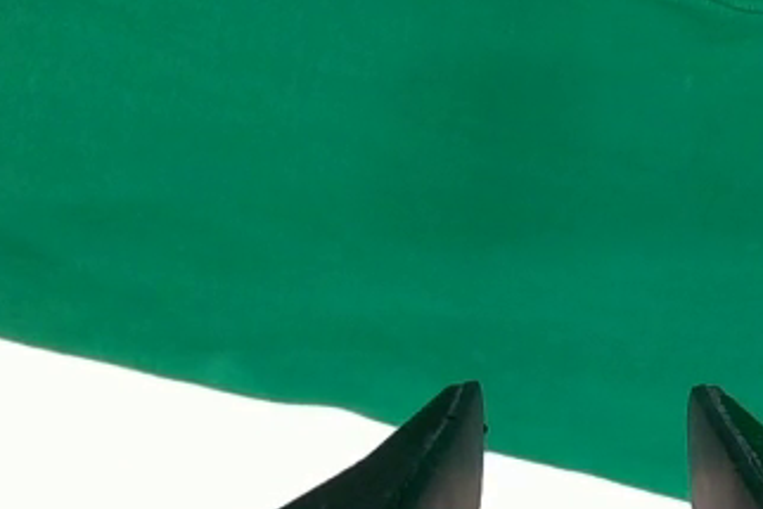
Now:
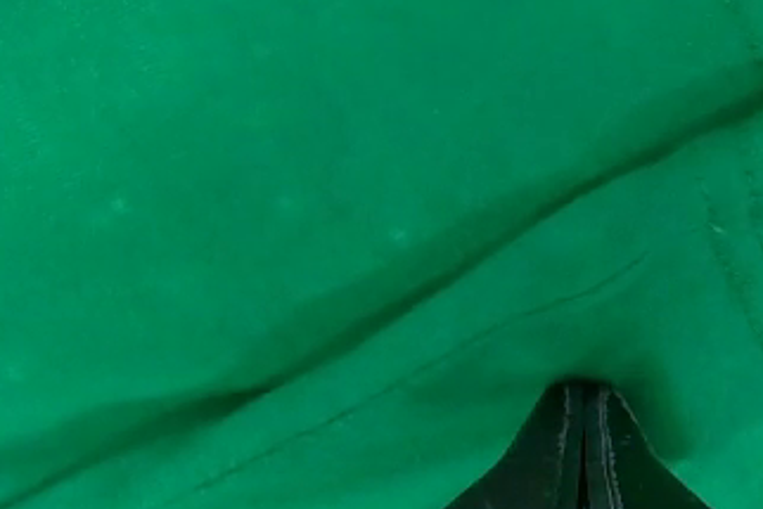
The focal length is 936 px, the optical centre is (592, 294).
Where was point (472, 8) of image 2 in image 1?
out of view
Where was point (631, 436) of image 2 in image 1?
on the gripper
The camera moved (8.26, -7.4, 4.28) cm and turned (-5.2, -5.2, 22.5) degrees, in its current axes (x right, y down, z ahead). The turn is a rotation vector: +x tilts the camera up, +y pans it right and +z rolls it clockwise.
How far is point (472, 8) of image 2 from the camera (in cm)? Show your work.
Match in image 1: out of view, so can't triangulate
Depth by eye ≈ 11.3 cm
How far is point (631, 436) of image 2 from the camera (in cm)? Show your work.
Match in image 1: it moves with the camera, so can't triangulate
Depth by eye ≈ 11.7 cm
